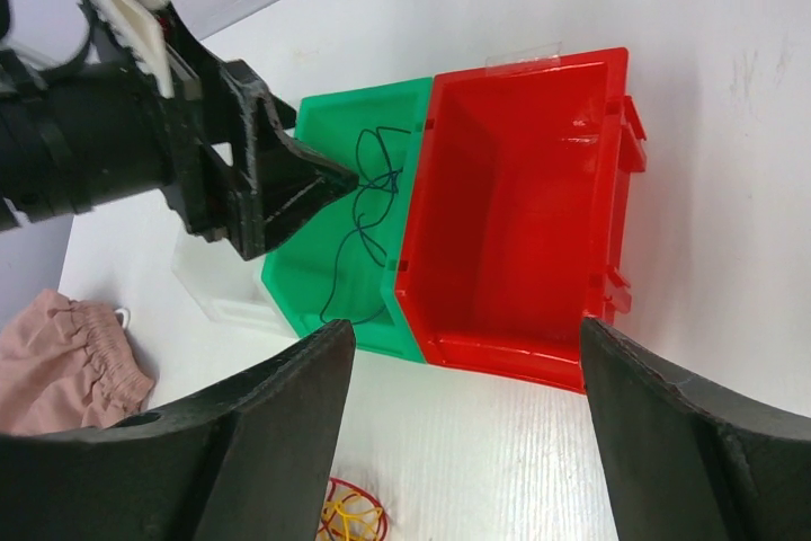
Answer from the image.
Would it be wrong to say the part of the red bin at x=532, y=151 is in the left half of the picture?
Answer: Yes.
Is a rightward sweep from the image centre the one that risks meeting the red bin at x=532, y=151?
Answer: Yes.
